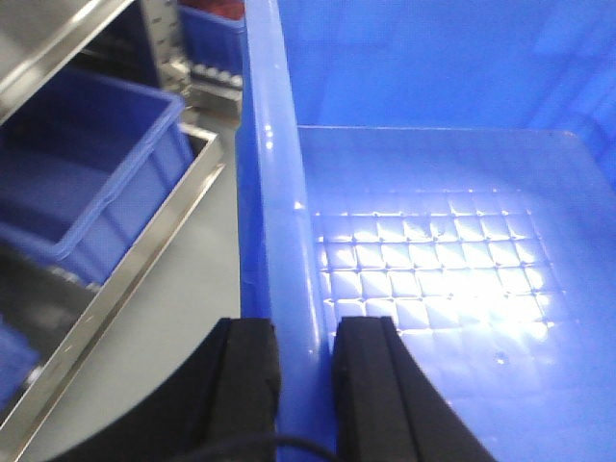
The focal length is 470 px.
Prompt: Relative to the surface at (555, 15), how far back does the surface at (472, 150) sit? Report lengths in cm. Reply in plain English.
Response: About 5.1 cm further away.

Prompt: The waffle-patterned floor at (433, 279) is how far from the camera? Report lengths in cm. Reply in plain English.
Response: Estimated at 32.9 cm.

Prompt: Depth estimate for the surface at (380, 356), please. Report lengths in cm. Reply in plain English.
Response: Its depth is about 9.4 cm.

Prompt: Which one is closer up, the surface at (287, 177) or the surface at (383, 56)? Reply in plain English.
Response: The surface at (287, 177), by the look of it.

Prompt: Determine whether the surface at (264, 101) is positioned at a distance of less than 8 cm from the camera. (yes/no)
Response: No

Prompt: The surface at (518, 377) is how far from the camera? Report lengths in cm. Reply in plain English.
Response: That's 28.7 cm.

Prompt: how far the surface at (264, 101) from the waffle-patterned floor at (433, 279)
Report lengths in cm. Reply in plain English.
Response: About 22.0 cm apart.

